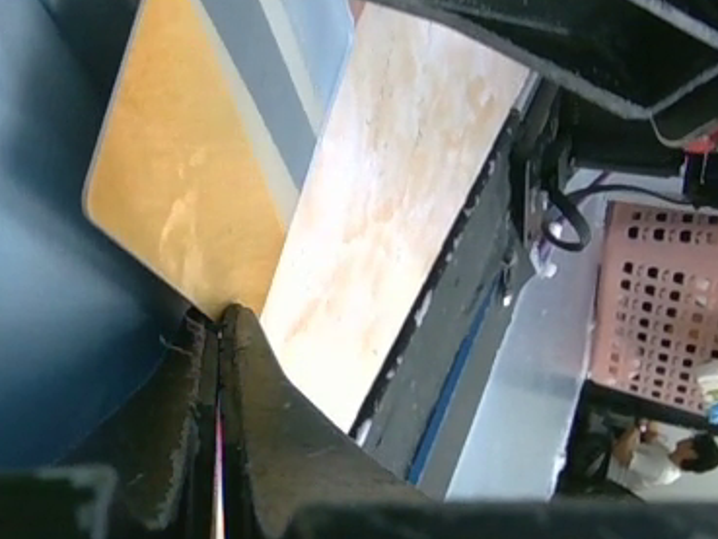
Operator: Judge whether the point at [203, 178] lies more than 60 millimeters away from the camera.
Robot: yes
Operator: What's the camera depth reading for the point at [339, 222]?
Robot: It's 228 millimeters away.
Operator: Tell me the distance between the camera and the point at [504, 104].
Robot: That's 397 millimeters.
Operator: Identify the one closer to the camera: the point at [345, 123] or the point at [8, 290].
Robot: The point at [8, 290], it seems.
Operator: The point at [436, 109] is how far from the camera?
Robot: 294 millimeters.
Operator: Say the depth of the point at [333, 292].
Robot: It's about 234 millimeters away.
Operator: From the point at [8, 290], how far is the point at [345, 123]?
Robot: It's about 134 millimeters.
